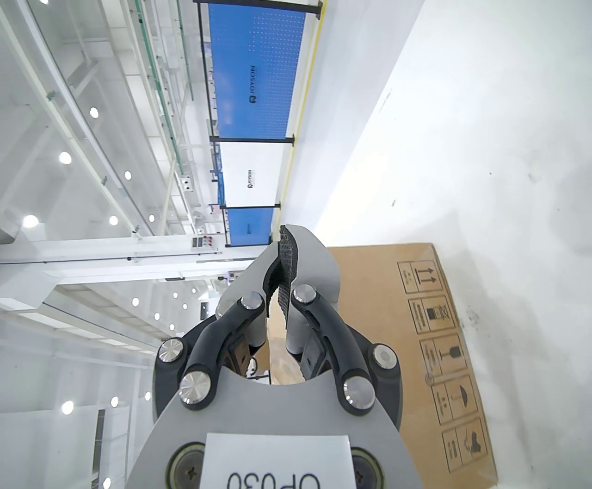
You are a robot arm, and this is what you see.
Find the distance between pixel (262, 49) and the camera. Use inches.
About 85.5 inches.
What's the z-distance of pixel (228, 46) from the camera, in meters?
About 2.107 meters.
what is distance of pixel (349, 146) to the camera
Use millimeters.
About 1577 millimeters.
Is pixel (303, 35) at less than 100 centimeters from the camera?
Nope.
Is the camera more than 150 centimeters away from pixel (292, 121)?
Yep.
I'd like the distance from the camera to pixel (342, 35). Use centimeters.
About 155.9 centimeters.
